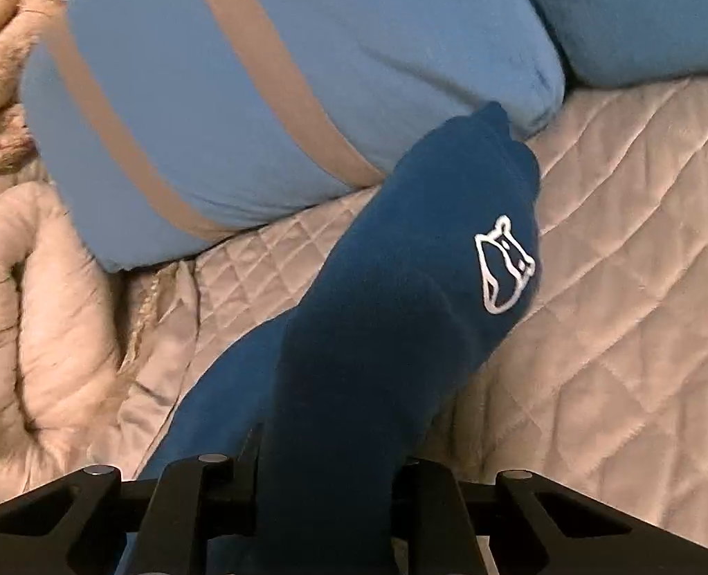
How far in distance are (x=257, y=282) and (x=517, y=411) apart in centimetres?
32.8

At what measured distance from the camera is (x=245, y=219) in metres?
0.544

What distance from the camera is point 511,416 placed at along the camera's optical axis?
259 mm

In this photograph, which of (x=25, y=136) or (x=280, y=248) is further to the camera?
(x=25, y=136)

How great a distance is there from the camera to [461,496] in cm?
8.3

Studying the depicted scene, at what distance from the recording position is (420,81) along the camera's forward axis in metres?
0.353

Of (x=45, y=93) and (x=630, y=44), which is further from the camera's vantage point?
(x=45, y=93)

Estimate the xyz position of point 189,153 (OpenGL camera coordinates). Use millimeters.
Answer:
(-157, 131, -472)

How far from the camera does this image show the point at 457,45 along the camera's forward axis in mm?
326

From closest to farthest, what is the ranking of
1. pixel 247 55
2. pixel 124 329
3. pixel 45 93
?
pixel 247 55 < pixel 45 93 < pixel 124 329

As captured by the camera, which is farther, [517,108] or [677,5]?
[517,108]

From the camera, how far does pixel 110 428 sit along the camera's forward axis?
526 mm

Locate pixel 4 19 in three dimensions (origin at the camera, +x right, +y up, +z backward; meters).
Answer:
(-0.549, 0.448, -0.614)

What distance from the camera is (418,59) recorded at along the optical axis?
13.42 inches

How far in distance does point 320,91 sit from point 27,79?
41.8 cm

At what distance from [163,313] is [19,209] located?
23.8cm

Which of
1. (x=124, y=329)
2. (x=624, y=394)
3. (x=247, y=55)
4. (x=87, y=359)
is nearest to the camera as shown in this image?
(x=624, y=394)

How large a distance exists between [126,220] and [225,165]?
17.5cm

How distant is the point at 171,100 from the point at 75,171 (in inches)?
7.71

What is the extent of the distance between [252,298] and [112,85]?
0.263m

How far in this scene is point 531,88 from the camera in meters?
0.332

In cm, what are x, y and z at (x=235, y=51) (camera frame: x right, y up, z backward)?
(-9.3, 19.5, -38.7)

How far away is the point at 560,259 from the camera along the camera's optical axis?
11.69 inches
